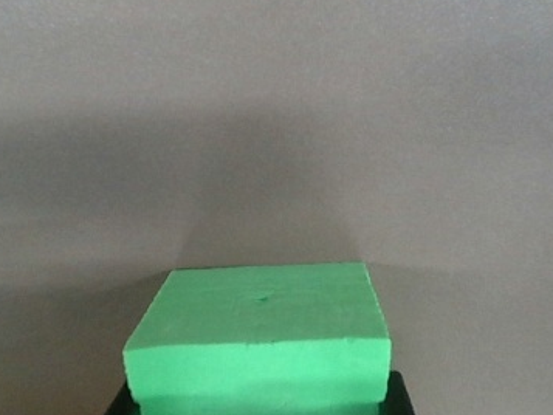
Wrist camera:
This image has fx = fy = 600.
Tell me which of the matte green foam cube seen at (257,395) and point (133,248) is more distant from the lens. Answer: point (133,248)
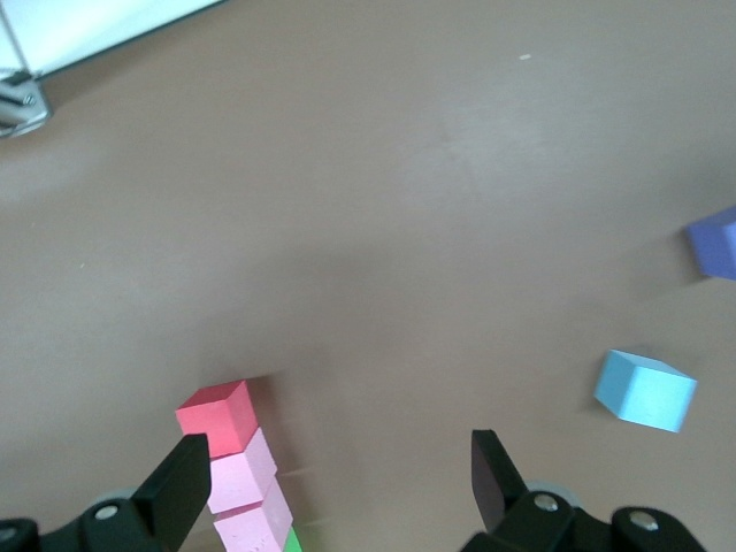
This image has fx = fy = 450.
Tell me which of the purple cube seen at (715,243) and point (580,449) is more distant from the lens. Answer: point (580,449)
